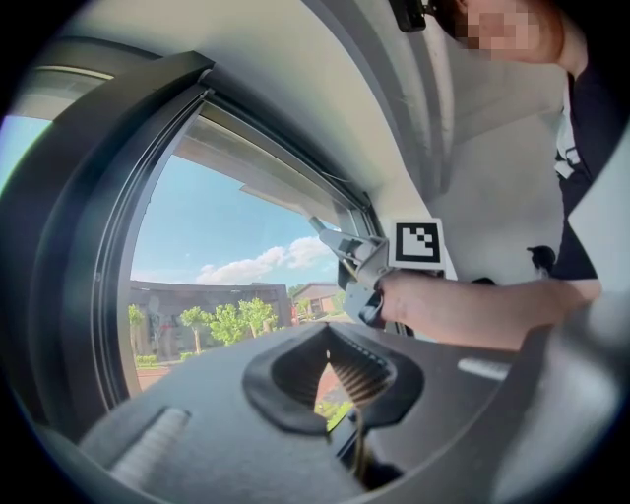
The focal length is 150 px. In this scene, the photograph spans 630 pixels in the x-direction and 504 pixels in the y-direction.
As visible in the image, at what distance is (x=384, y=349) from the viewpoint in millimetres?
63

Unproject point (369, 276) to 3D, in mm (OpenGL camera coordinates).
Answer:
(58, -31, -171)

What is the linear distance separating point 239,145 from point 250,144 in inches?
1.20

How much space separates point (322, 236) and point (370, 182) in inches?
24.90

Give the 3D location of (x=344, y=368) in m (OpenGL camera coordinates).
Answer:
(0.016, -0.080, -0.085)

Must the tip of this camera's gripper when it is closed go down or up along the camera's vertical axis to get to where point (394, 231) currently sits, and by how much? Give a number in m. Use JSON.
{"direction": "up", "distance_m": 0.076}

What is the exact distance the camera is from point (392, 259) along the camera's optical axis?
0.157 meters

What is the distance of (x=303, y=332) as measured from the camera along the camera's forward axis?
86mm

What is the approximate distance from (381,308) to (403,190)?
28.37 inches

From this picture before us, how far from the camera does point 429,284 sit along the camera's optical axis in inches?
5.49

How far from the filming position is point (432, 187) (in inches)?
45.51

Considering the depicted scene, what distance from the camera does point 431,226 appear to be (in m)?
0.150

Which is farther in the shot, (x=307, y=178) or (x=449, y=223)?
(x=449, y=223)

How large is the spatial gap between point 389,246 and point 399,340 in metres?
0.116

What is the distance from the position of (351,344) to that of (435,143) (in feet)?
3.958

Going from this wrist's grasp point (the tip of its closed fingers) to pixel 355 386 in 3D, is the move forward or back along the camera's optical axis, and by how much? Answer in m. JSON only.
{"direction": "back", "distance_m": 0.036}

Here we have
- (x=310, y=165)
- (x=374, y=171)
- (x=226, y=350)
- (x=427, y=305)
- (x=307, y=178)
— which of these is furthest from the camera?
(x=374, y=171)

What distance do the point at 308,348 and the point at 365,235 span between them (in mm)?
694

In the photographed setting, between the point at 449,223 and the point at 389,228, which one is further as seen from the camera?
the point at 449,223

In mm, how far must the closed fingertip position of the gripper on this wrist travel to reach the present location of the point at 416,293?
101

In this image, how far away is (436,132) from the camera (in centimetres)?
61.3

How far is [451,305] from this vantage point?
0.394 ft

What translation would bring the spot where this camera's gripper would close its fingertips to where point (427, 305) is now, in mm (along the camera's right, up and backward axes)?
(105, -5, -23)

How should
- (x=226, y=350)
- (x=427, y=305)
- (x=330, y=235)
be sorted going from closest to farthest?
(x=226, y=350) < (x=427, y=305) < (x=330, y=235)

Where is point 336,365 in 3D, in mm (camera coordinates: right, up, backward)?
(11, -86, -94)

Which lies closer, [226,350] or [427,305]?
[226,350]

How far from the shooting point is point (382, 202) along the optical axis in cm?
74.4
